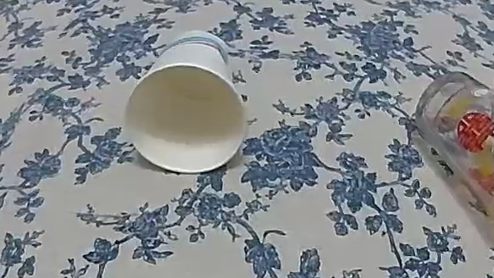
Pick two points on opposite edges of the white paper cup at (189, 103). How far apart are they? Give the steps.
Physical span ≈ 6.6 cm
Endpoints: (125, 123), (235, 89)
Span in the image = √((235 - 125)² + (123 - 89)²) = 115 px
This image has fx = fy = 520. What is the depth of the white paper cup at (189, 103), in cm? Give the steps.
Distance from the camera = focal length × physical span / span in the image = 520 × 6.6 / 115 = 29.8 cm
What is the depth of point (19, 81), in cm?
38.4
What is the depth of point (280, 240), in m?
0.278
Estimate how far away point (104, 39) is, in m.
0.436
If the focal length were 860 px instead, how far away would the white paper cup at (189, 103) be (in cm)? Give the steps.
Distance from the camera = focal length × physical span / span in the image = 860 × 6.6 / 115 = 49.4 cm
